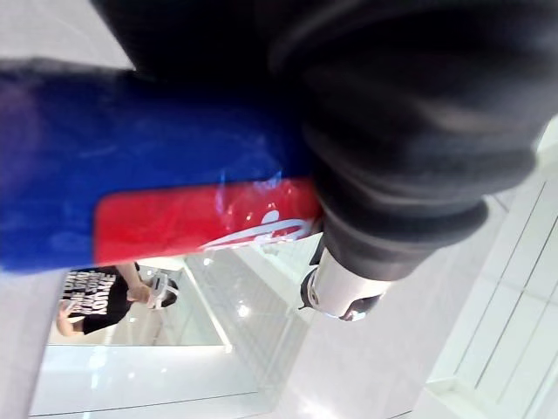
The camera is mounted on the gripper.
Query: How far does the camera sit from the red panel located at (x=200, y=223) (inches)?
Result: About 2.3 inches from the camera.
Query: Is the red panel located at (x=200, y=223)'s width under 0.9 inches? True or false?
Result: True.
